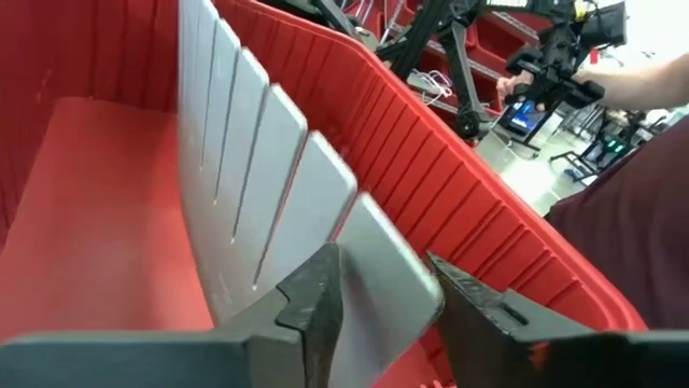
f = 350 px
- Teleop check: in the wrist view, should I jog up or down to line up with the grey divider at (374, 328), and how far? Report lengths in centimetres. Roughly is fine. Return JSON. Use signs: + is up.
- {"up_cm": -2}
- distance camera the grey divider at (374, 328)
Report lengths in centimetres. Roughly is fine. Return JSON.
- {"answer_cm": 11}
